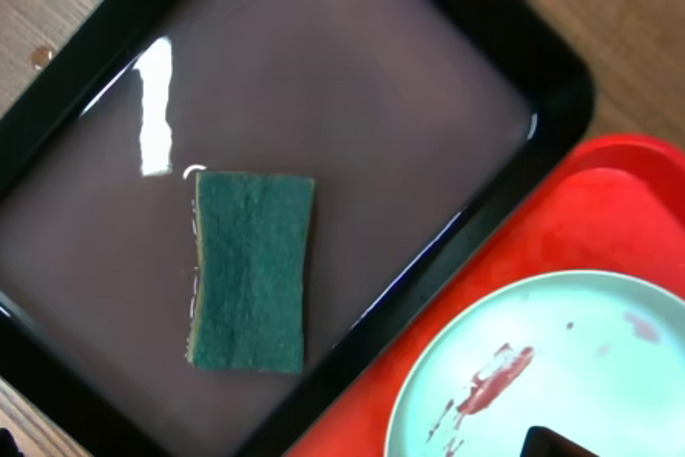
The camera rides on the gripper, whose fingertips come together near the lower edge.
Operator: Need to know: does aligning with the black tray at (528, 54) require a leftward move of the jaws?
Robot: no
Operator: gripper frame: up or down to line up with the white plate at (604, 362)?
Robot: down
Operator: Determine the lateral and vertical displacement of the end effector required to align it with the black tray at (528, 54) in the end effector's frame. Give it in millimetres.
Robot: 117 millimetres to the right, 64 millimetres up
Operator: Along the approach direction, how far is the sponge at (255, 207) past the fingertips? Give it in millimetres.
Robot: 142 millimetres
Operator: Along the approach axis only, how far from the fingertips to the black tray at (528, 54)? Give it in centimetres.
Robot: 17.6 centimetres
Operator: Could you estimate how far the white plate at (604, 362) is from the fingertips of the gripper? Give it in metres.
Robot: 0.239 metres
